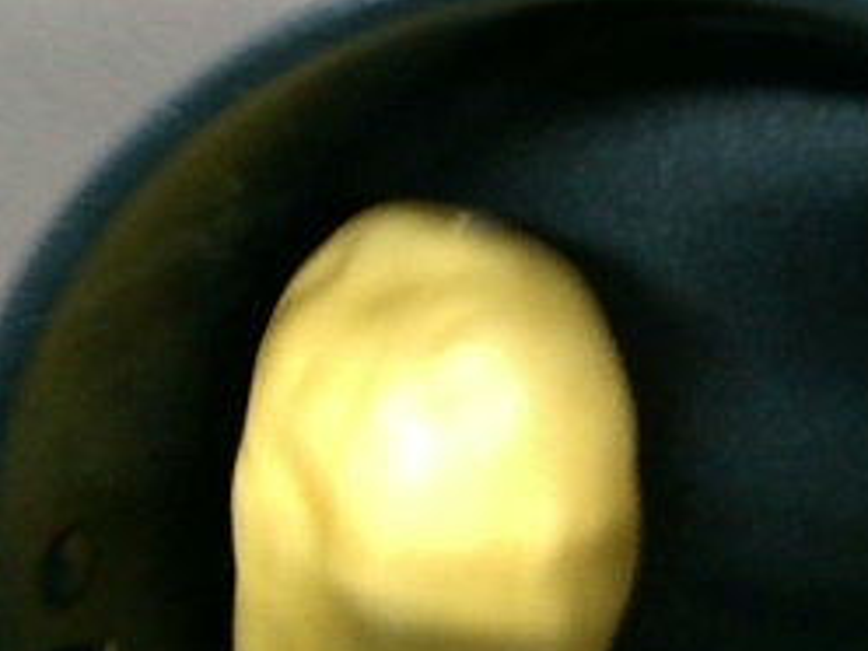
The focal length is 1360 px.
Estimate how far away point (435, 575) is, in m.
0.18
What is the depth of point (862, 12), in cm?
19.0
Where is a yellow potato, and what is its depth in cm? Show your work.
Pixel: (432, 502)
Edge pixels: (232, 511), (638, 511)
Span in pixels = 638 - 232 = 406 px
True span: about 5.6 cm
Depth = focal length * true span / span in pixels = 1360 * 5.6 / 406 = 18.8 cm
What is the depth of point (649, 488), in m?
0.23
